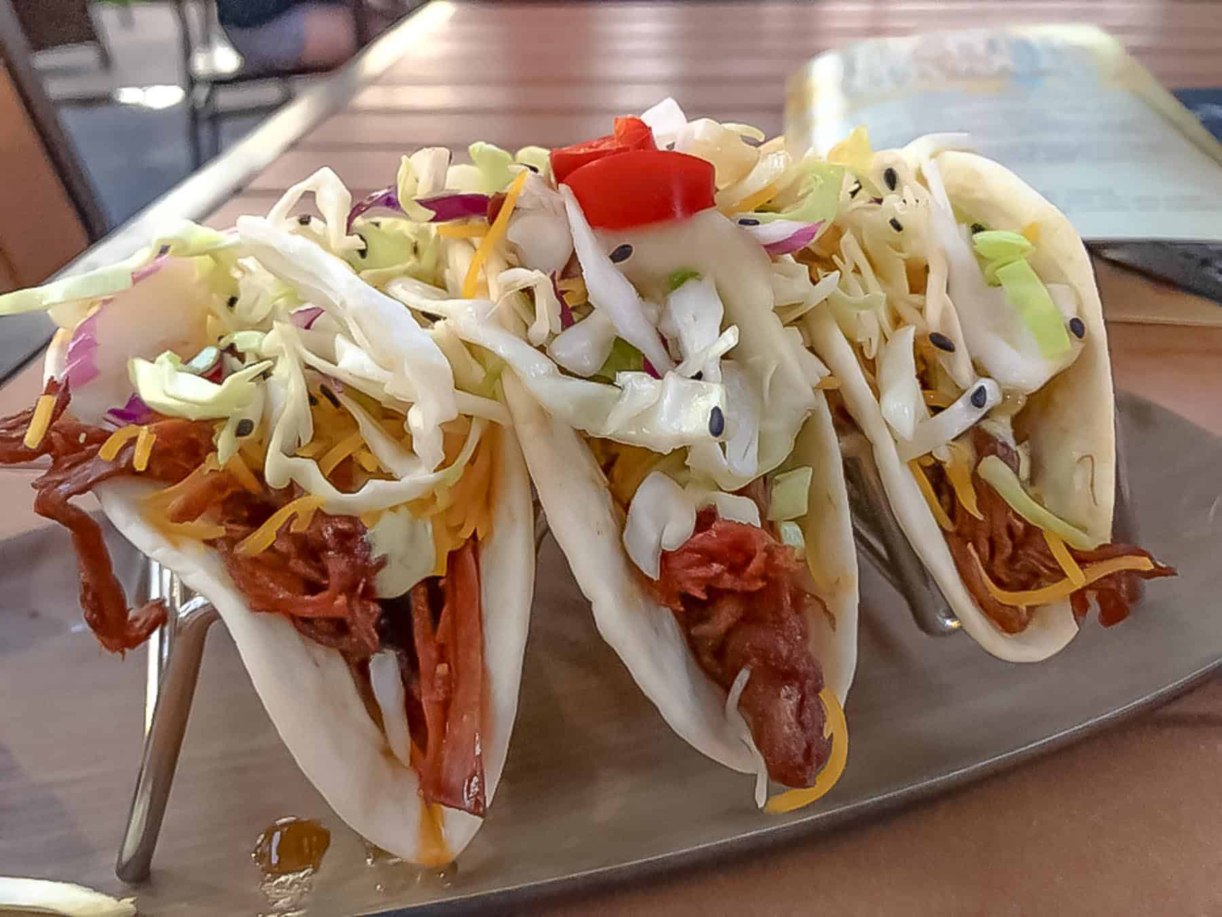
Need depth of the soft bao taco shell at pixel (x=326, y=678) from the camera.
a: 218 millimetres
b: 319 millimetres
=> a: 218 millimetres
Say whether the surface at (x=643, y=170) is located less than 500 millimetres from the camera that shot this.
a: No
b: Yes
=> b: Yes
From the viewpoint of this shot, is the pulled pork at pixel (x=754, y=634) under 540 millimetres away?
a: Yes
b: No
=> a: Yes
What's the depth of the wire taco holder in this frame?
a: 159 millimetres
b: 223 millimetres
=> b: 223 millimetres
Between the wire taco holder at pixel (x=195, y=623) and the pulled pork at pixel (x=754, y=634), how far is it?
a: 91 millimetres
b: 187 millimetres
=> a: 91 millimetres
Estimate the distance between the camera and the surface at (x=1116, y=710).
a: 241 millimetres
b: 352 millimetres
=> a: 241 millimetres
